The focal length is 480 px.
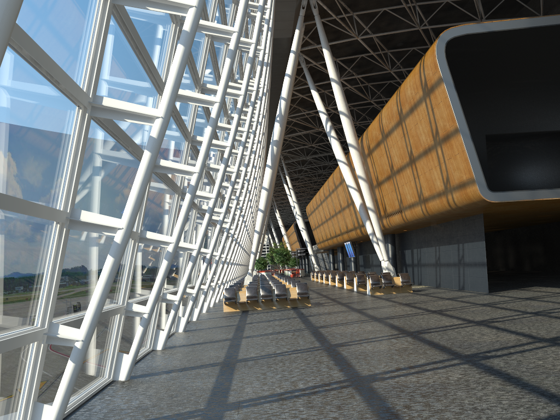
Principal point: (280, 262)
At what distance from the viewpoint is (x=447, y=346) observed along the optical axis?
8.19 metres

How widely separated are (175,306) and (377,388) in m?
5.31

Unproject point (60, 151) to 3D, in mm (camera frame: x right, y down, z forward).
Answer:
(-1980, -1005, 4358)

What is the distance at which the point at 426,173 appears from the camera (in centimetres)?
1801

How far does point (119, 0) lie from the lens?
4.67m

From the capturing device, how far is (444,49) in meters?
14.6

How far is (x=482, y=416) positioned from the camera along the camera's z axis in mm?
4587

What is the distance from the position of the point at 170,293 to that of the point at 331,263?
141 feet

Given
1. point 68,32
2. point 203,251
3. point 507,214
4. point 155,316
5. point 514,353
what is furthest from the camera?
point 507,214

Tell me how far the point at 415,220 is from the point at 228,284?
1231 cm

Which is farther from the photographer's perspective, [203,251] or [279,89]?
[279,89]

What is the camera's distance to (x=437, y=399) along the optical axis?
17.2ft

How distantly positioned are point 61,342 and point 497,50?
55.2 ft

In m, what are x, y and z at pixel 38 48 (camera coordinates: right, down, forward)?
(-1.76, -1.56, 3.51)

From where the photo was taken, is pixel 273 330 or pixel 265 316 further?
pixel 265 316

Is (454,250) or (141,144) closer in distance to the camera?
(141,144)

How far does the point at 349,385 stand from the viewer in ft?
20.0

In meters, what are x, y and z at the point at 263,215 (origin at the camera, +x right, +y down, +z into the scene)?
(-0.84, -2.45, 25.05)

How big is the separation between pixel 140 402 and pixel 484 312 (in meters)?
9.61

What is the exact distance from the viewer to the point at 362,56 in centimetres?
3667

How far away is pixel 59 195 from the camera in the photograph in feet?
14.8

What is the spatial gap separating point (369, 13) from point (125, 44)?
98.4 ft

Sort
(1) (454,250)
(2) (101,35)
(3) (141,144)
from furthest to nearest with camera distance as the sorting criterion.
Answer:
1. (1) (454,250)
2. (3) (141,144)
3. (2) (101,35)
